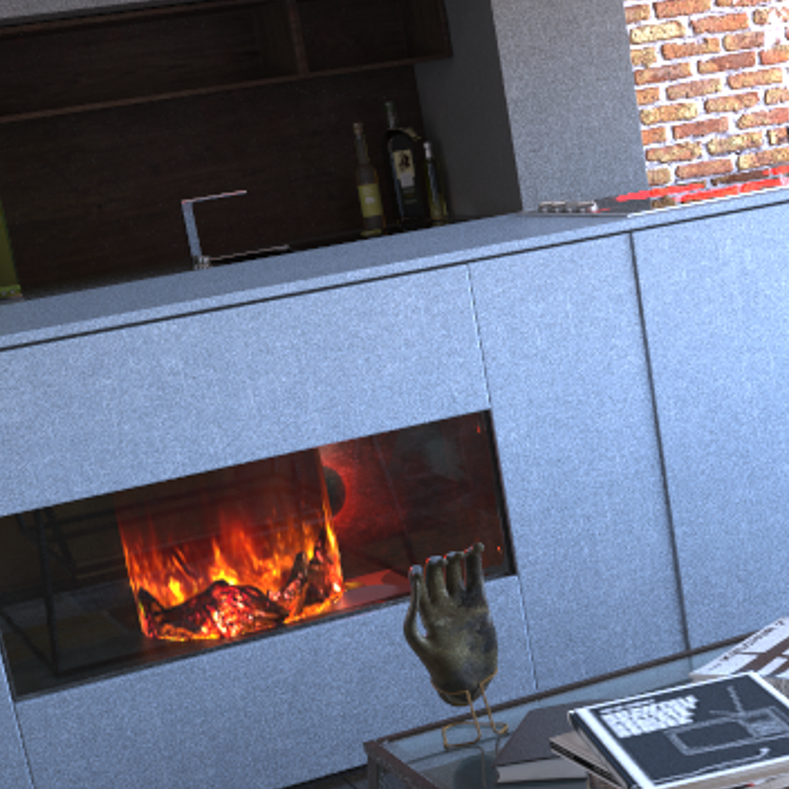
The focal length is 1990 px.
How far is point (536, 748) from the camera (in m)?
2.138
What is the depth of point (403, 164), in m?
6.132
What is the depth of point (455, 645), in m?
2.168
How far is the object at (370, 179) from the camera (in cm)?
614.1
